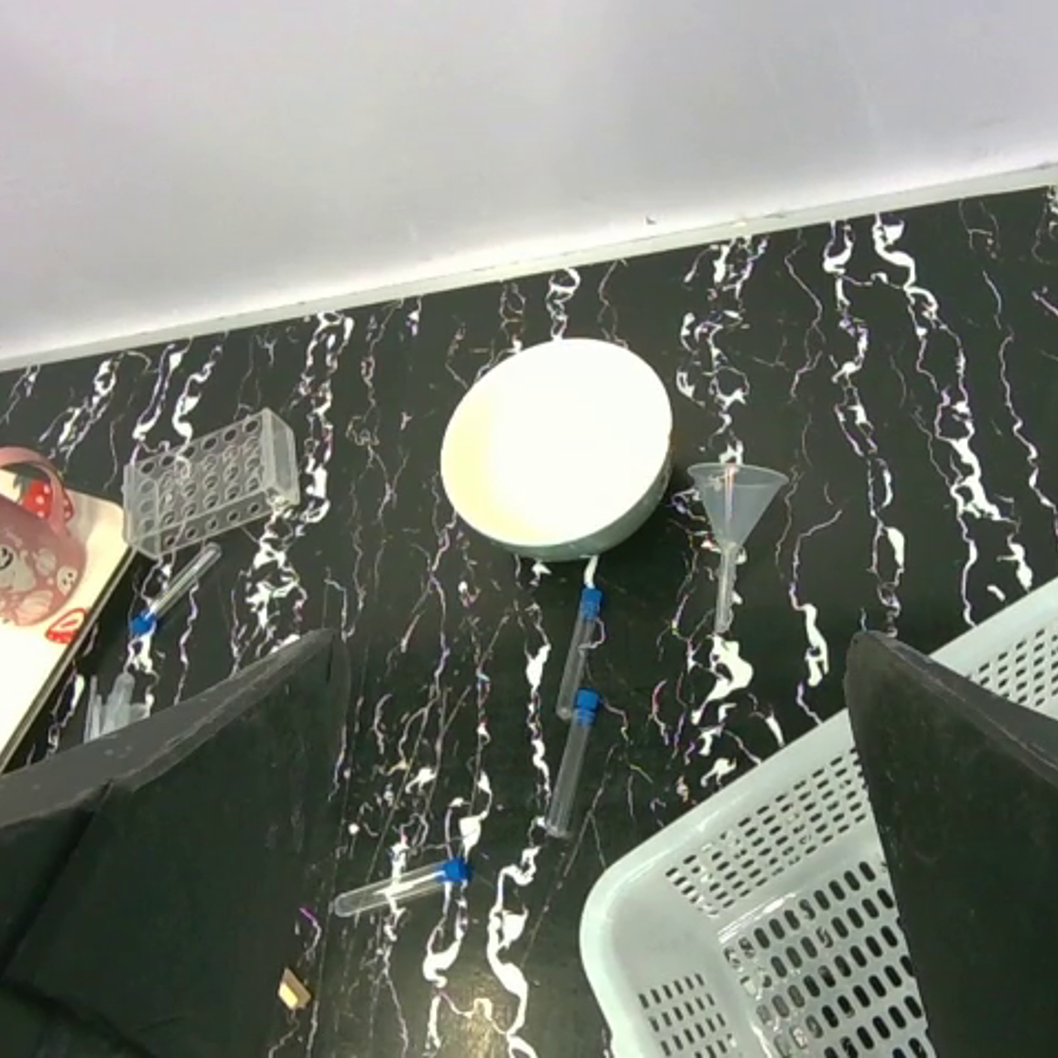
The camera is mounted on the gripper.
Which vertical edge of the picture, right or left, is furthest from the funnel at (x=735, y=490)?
left
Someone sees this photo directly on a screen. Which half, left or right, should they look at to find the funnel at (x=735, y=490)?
right
